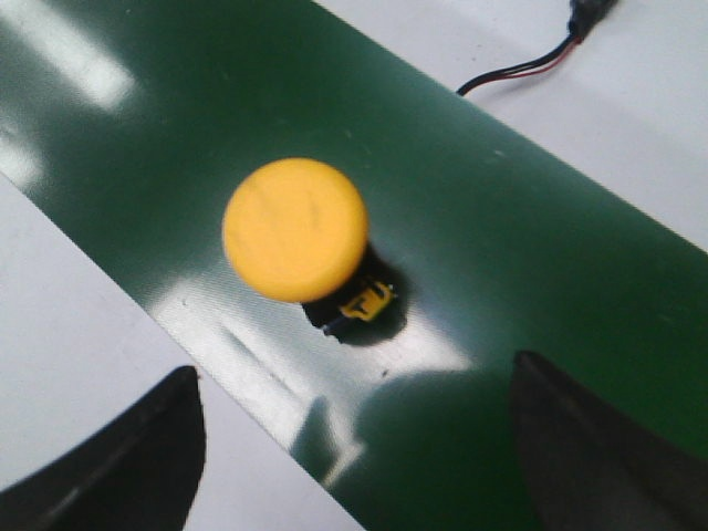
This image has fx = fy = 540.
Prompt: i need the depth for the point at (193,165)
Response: 0.230 m

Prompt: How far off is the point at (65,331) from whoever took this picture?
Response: 0.295 m

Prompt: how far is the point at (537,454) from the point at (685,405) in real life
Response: 0.106 m

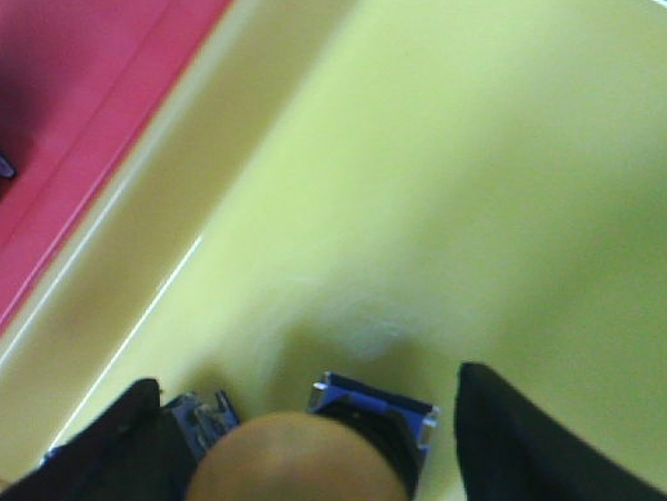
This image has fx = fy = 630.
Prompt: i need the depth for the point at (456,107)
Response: 0.174 m

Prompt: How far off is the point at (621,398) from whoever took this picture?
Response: 0.159 m

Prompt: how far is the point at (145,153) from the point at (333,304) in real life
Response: 0.064 m

